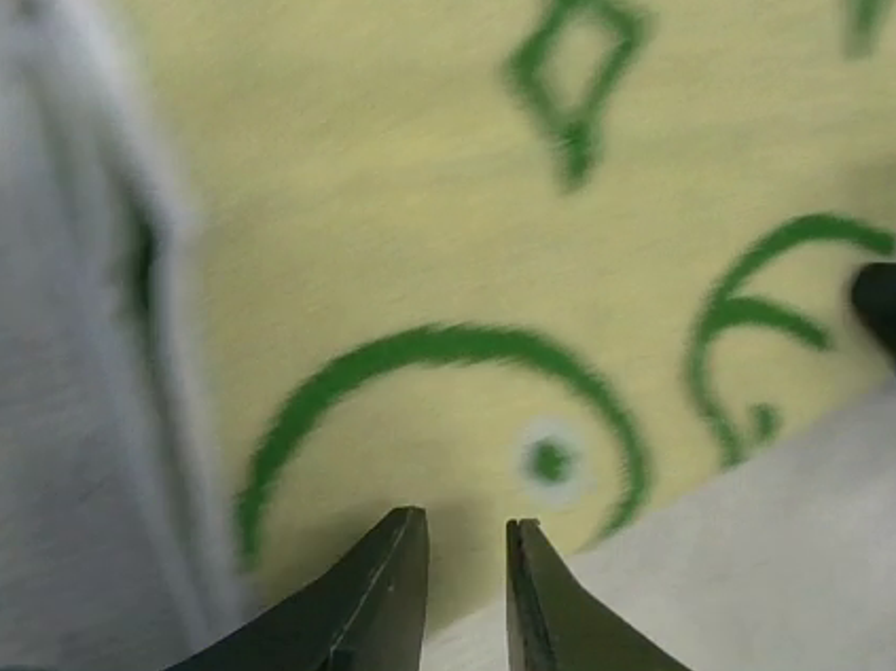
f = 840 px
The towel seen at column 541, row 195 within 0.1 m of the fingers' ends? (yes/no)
yes
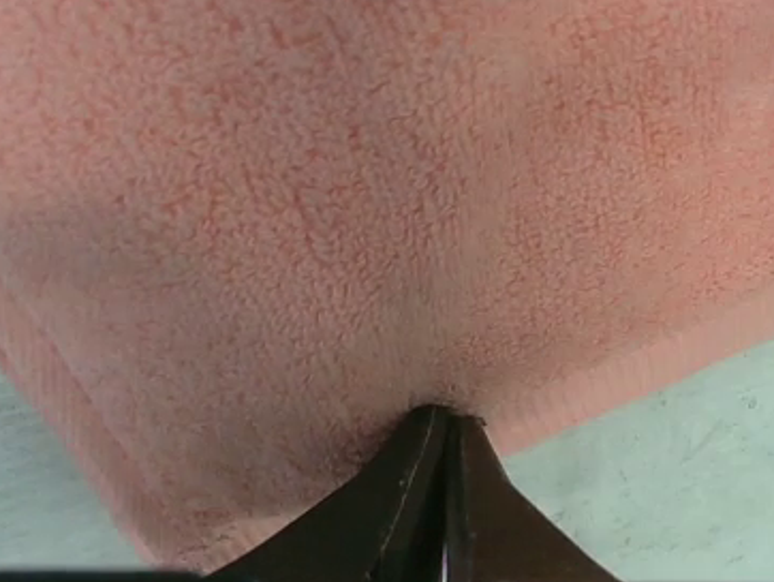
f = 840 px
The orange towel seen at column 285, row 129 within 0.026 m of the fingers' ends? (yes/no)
no
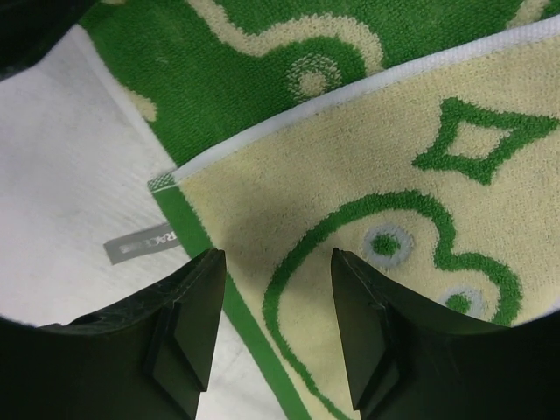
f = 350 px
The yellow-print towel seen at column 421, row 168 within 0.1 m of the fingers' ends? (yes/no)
yes
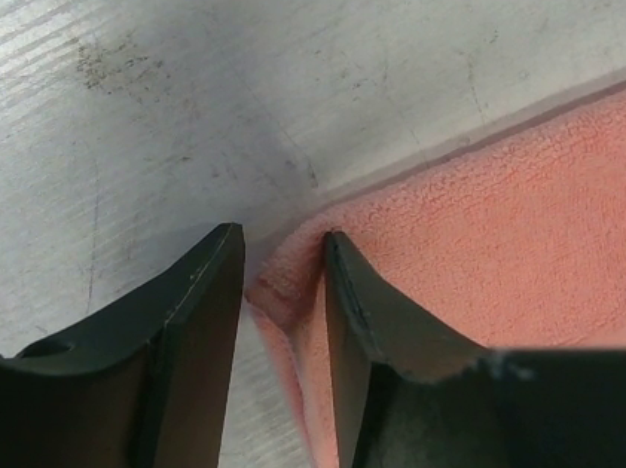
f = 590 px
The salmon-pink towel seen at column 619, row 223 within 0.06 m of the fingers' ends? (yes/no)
no
